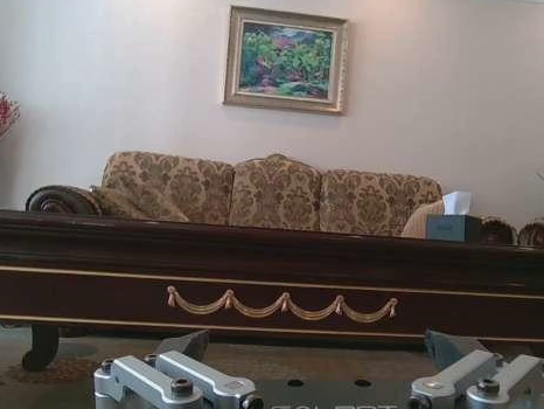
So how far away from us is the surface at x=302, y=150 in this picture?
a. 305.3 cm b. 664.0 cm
a.
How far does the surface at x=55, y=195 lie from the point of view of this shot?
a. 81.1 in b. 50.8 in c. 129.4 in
a.
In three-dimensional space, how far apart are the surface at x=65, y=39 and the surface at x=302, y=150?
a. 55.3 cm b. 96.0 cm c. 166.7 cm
c.
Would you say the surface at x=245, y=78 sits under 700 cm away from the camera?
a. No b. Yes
b.
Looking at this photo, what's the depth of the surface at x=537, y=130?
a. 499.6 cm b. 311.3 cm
b.
